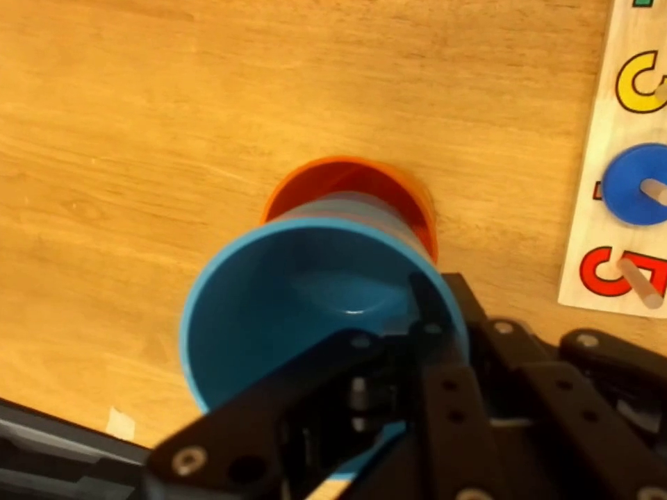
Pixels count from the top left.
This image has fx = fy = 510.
Query: Which sits further from the lens, the point at (467, 93) or the point at (12, 348)?
Result: the point at (12, 348)
Query: Which sits further from the lens, the point at (87, 107) or the point at (561, 105)?
Result: the point at (87, 107)
Query: Which sits further from the lens, the point at (649, 310) or the point at (246, 200)?
Result: the point at (246, 200)
Query: Tell me the distance from the camera to the point at (80, 139).
Result: 33.3 cm
Query: Roughly how far is the point at (87, 107) from the point at (80, 139) in the actual scene?
Result: 2.1 cm
